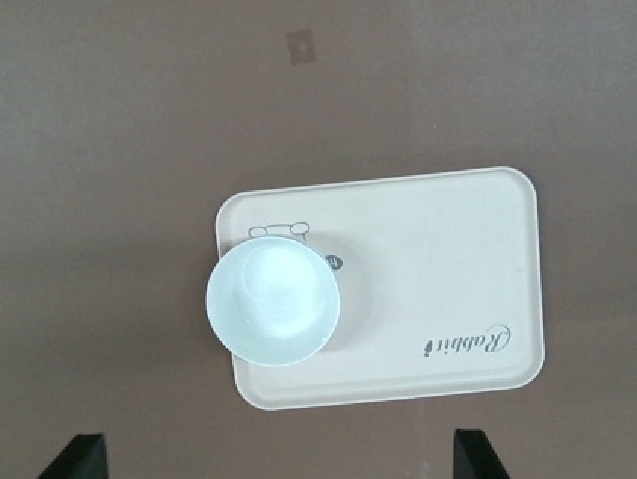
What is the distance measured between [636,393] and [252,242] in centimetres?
41.2

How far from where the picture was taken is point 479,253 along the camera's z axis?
1.855 ft

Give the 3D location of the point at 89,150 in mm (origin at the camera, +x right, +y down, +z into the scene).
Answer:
(-220, -86, 559)

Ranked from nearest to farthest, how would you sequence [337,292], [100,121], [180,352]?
[337,292], [100,121], [180,352]

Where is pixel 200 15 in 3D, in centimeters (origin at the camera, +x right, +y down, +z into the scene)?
(-11.0, -20.8, 53.6)

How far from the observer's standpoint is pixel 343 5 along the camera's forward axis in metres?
0.53

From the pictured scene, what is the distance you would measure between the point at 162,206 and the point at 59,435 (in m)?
0.27

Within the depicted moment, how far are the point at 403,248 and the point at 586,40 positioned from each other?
25.6 centimetres

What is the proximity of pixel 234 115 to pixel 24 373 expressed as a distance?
340mm

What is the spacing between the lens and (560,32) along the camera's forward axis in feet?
1.74

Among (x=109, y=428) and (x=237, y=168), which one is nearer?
(x=237, y=168)

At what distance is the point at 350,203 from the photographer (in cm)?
56.0

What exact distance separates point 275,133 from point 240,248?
117 mm

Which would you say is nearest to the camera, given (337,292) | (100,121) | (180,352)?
(337,292)

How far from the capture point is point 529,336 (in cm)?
57.8

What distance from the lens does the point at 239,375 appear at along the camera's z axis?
1.943ft

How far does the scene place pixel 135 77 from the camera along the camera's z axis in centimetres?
54.7

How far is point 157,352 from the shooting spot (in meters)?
0.59

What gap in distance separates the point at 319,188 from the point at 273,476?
30.2 centimetres

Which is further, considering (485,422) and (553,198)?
(485,422)

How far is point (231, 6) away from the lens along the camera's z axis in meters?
0.53

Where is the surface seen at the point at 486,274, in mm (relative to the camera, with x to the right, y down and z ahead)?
(163, 33, 569)

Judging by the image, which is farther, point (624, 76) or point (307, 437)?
point (307, 437)
